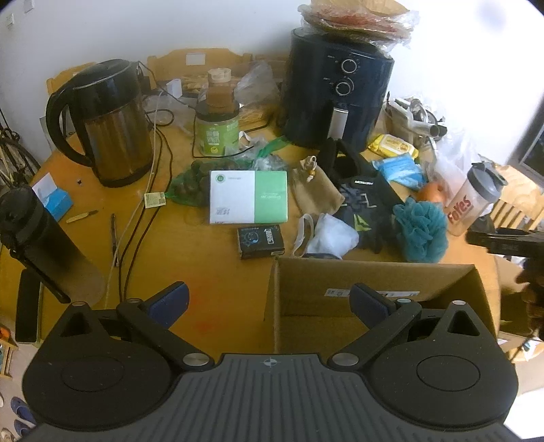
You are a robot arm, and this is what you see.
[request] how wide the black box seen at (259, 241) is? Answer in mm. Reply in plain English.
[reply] The width across the black box seen at (259, 241) works out to 70 mm.
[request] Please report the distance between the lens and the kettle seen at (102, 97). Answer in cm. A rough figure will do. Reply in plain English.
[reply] The z-distance from the camera to the kettle seen at (102, 97) is 32 cm.
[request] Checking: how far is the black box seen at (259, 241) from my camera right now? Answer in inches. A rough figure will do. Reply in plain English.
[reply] In this image, the depth of the black box seen at (259, 241) is roughly 16 in.
